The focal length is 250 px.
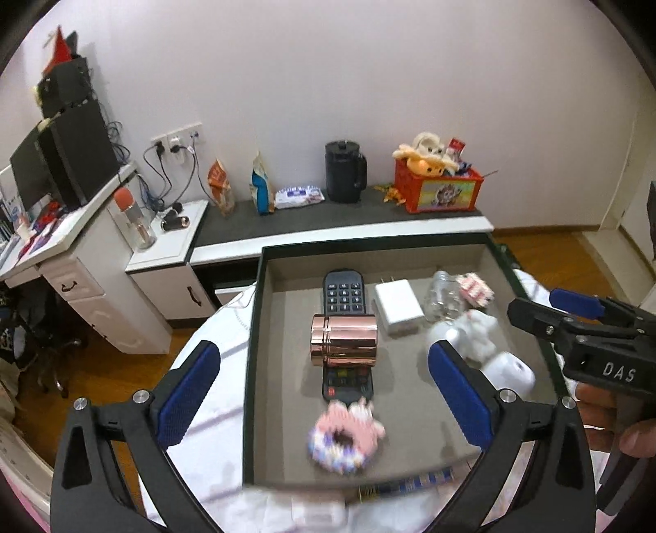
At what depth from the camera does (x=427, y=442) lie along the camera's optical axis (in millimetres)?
169

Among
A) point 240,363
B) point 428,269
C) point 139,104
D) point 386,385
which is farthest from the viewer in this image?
point 139,104

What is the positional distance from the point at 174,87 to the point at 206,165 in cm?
37.9

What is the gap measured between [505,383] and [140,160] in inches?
51.21

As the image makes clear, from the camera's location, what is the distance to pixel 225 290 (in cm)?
90.8

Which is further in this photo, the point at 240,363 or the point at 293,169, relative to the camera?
the point at 293,169

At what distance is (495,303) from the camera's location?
0.836 ft

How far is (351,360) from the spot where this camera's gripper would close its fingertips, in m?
0.077

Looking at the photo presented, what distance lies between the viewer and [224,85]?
69.9 centimetres

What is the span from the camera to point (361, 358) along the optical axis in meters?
0.192

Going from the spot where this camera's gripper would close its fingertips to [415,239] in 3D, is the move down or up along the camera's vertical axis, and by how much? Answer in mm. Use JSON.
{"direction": "up", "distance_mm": 70}

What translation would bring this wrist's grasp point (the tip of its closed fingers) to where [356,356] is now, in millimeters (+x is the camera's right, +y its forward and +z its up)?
(28, 61, -34)

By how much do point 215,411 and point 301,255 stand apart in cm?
18.9

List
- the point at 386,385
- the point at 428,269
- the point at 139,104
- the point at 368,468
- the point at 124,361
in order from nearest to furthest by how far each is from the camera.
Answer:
the point at 368,468 → the point at 386,385 → the point at 428,269 → the point at 139,104 → the point at 124,361

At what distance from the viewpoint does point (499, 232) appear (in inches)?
53.39

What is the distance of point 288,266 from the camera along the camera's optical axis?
28.5 centimetres

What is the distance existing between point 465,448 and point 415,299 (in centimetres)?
16.4

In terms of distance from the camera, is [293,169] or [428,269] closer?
[428,269]

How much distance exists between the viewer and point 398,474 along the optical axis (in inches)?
6.03

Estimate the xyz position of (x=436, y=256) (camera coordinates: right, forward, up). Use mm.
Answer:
(140, 288, 16)

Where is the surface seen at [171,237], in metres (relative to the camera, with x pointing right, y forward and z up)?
(-0.581, 0.851, 0.126)

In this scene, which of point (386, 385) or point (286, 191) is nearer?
point (386, 385)

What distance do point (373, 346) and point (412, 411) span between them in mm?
80

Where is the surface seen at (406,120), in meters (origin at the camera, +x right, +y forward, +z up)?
(0.346, 0.867, 0.611)

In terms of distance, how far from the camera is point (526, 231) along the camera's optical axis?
1.385 meters

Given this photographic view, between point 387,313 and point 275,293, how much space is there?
0.131 metres

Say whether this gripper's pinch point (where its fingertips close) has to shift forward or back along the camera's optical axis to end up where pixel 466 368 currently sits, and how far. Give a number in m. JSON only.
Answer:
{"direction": "back", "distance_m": 0.050}
